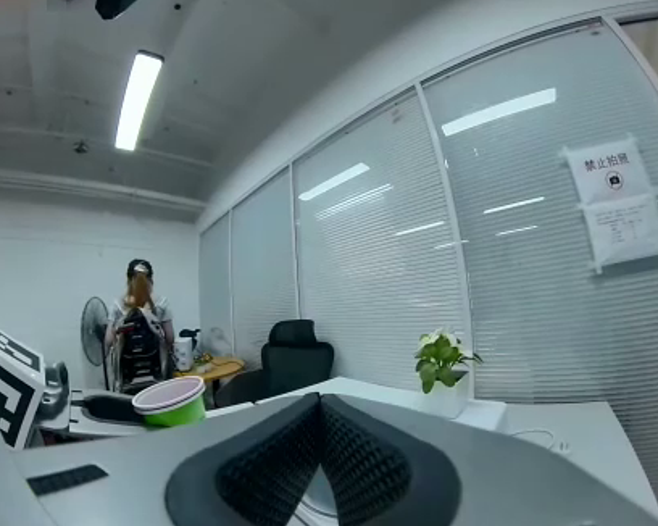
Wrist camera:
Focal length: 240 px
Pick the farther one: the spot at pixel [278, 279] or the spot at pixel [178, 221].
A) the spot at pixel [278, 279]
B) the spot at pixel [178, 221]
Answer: B) the spot at pixel [178, 221]
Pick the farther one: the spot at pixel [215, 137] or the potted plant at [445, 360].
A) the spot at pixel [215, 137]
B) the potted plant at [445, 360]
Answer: A) the spot at pixel [215, 137]
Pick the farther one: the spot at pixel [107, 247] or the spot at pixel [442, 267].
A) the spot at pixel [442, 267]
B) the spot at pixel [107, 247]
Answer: B) the spot at pixel [107, 247]
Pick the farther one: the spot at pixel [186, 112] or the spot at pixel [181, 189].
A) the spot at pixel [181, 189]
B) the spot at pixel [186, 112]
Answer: A) the spot at pixel [181, 189]
